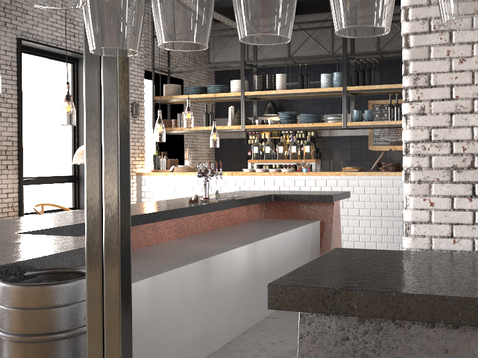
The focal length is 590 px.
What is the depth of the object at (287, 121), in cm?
1057.0
